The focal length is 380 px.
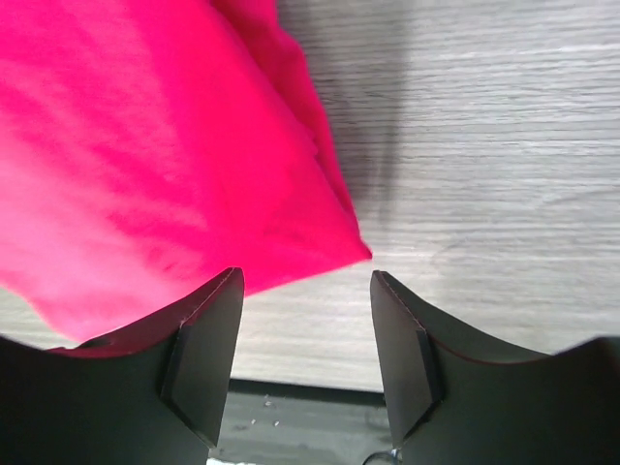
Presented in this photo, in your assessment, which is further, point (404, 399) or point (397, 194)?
point (397, 194)

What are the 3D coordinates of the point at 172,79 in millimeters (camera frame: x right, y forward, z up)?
(-46, 126, 51)

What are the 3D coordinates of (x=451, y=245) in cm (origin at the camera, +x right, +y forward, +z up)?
(6.3, 17.0, -0.6)

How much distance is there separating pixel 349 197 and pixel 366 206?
0.49 inches

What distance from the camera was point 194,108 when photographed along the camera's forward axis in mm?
130

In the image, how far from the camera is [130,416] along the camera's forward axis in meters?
0.061

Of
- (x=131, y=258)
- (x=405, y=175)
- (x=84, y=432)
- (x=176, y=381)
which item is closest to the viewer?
(x=84, y=432)

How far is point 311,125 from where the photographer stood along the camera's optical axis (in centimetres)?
13.5

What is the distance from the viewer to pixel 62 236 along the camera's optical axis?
178 mm

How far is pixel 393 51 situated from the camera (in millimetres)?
127

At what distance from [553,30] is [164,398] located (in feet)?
0.484

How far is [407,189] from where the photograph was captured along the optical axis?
15.6 centimetres

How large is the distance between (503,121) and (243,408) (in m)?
0.254

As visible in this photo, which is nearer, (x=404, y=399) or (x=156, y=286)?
(x=404, y=399)

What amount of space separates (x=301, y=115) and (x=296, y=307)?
4.39 inches

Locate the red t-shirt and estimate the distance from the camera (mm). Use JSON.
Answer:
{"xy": [146, 145], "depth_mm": 144}

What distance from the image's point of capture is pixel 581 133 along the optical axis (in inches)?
5.25

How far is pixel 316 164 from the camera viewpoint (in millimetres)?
137
